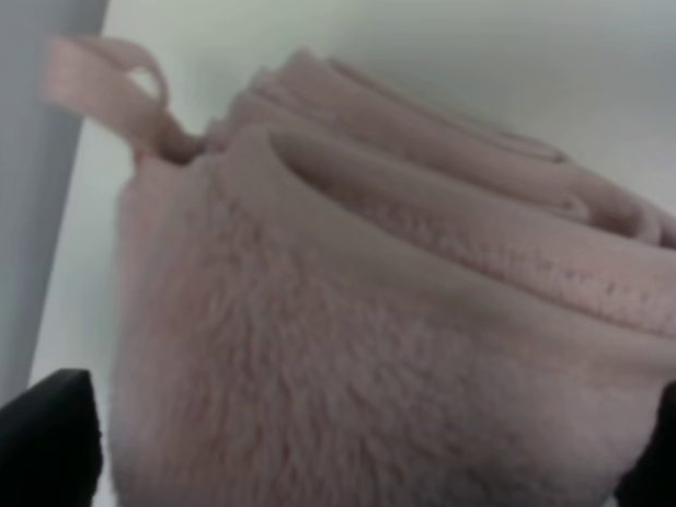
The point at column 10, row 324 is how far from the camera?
~8.2 in
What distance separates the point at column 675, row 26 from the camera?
~4.1 in
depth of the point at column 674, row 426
~4.1 in
